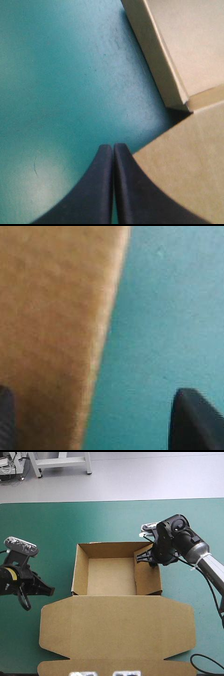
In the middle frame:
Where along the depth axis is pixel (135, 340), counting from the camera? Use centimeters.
about 23.0 centimeters
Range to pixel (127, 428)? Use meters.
about 0.240 meters
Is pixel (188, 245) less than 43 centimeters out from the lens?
yes
